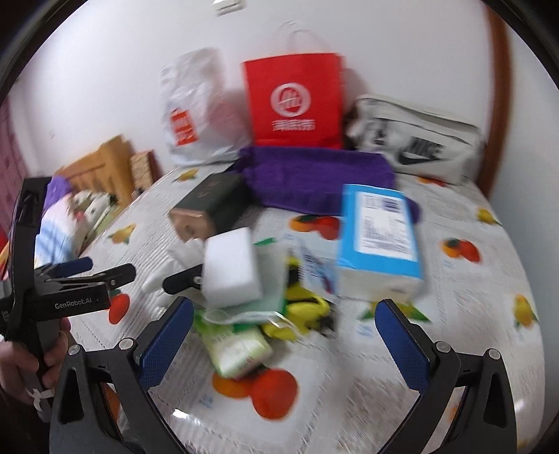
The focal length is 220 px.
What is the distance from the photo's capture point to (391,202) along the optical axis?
25.7 cm

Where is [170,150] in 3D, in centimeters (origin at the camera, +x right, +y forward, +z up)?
(-34.2, 54.9, 26.2)

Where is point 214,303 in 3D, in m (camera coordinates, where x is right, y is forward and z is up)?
(-0.064, 0.184, -0.061)

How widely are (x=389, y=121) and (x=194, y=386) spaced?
57.4 centimetres

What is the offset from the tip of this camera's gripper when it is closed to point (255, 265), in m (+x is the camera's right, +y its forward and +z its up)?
(-0.027, 0.066, 0.010)

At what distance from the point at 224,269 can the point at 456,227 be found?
1.246 ft

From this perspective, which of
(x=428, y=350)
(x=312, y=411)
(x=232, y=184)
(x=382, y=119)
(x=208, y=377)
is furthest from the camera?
(x=382, y=119)

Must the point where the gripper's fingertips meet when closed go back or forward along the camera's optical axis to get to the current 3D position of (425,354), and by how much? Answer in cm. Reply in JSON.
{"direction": "back", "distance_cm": 7.1}

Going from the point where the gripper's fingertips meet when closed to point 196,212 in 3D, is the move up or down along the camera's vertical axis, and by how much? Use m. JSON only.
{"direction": "up", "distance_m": 0.070}

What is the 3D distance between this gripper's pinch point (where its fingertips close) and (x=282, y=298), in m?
0.061

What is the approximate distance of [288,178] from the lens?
17.29 inches

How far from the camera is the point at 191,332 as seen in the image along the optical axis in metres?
0.209

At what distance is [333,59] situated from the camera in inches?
13.30

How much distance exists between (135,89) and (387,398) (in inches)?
44.56

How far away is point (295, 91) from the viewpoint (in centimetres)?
41.4

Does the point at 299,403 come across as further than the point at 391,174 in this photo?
No

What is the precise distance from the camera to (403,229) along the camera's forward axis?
0.221 m

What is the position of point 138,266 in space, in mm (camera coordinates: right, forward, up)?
(-234, 287, -48)

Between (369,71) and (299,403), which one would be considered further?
(369,71)

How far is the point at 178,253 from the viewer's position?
223mm

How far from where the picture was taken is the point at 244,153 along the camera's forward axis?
1.597 ft

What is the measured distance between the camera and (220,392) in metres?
0.159

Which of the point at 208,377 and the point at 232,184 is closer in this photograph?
the point at 208,377

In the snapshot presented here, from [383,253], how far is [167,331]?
0.637 ft

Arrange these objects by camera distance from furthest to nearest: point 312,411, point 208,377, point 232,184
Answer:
1. point 232,184
2. point 208,377
3. point 312,411

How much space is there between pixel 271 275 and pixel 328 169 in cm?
33.4

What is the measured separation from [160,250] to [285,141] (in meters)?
0.388
